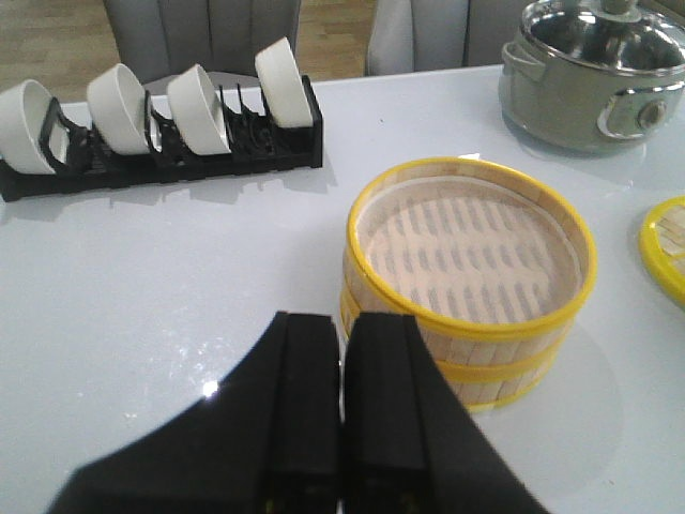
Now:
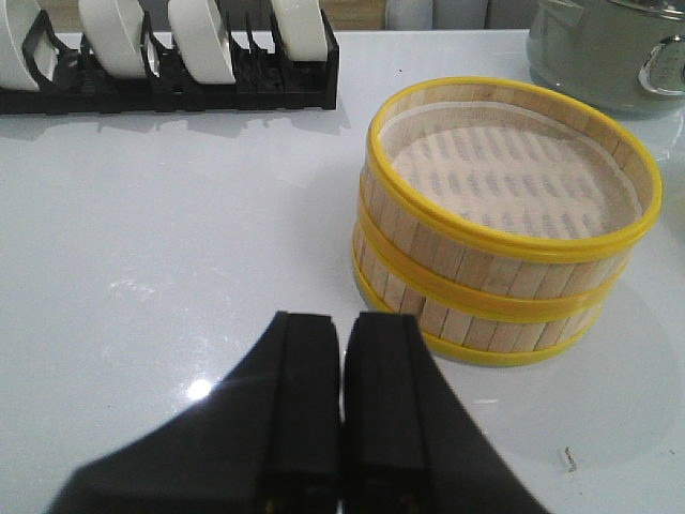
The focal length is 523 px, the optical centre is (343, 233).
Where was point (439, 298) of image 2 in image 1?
hidden
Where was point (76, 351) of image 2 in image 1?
[109, 425]
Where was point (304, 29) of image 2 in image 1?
[290, 103]
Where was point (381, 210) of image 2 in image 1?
[360, 292]
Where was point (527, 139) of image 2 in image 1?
[488, 209]
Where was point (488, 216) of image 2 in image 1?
[452, 291]
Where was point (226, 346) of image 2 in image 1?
hidden
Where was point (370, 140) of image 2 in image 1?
[349, 230]
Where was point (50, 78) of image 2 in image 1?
[63, 160]
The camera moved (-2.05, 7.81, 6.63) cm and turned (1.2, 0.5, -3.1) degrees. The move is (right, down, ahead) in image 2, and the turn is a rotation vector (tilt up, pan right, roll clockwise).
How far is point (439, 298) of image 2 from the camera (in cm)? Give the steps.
Match in image 1: hidden, so can't triangulate
Depth by eye ≈ 37.5 cm
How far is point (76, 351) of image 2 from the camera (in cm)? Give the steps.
Match in image 1: (109, 425)
Lens distortion: small
With the camera's turn undone = (109, 425) rotated by (-1.2, -0.5, 3.1) degrees = (91, 425)
Shift in y = 425 - 351 = 74 px
Pixels from centre = 425 - 233 = 192 px
Depth = (focal length × move down - pixels from centre × move ahead) / shift = (523 × 7.81 - 192 × 6.63) / 74 = (4084.63 - 1272.96) / 74 = 2811.67 / 74 = 38.0 cm
